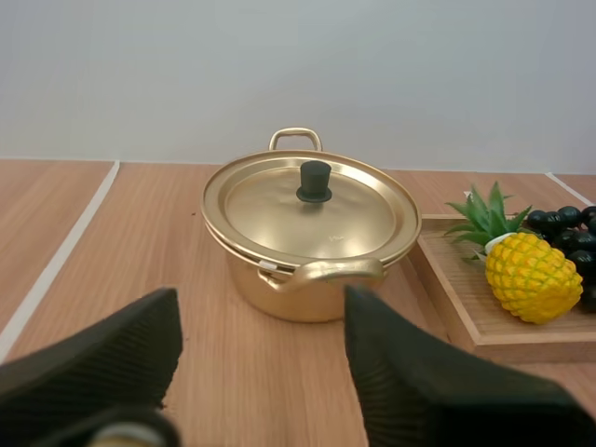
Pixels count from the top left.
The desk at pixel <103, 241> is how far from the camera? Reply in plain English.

From where the picture was taken, the desk at pixel <103, 241> is about 0.336 m away.

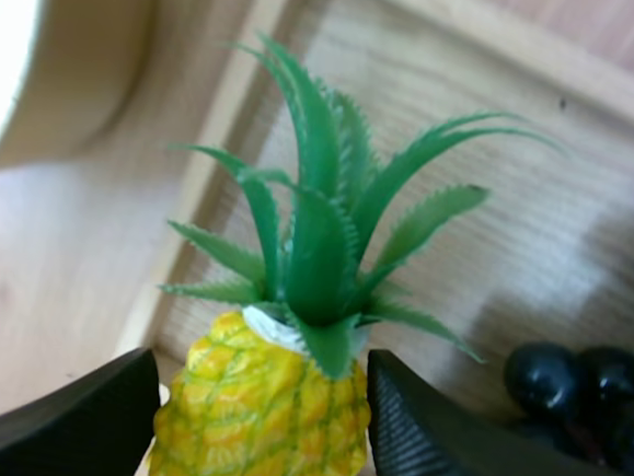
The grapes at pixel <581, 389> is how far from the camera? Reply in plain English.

From where the picture was taken, the grapes at pixel <581, 389> is about 0.112 m away.

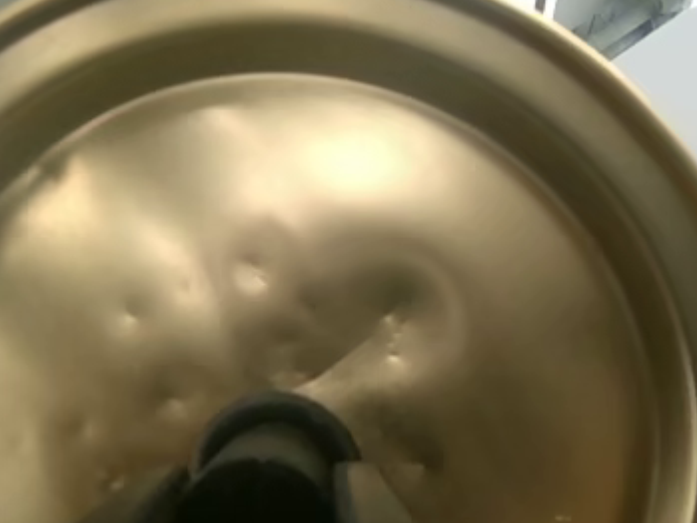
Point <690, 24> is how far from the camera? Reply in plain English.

From where the picture was taken, point <690, 24> is about 0.457 m away.

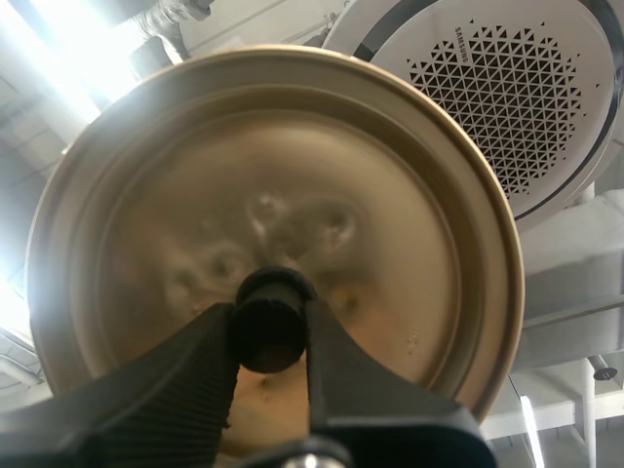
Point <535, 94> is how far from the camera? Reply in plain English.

From where the picture was taken, point <535, 94> is about 1.351 m away.

